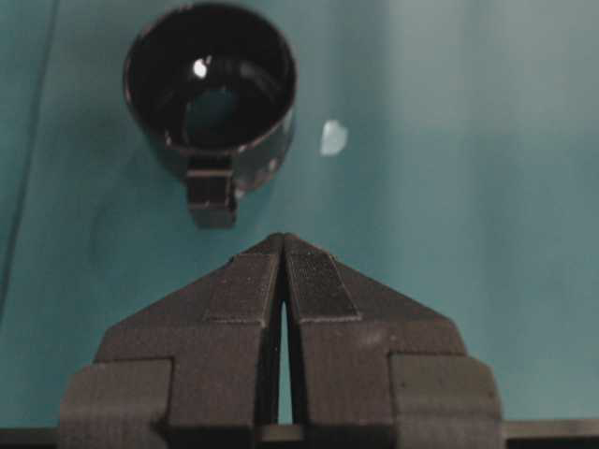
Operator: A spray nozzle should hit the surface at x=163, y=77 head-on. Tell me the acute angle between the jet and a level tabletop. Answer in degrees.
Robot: Around 6 deg.
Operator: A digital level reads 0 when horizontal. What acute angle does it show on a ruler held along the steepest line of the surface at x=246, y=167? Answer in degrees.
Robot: Around 89 deg.
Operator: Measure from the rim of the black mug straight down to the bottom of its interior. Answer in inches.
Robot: Around 2.2 inches.
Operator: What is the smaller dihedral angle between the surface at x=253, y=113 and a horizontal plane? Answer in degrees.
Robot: Around 20 deg.
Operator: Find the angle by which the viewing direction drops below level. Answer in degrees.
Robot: Around 73 deg.
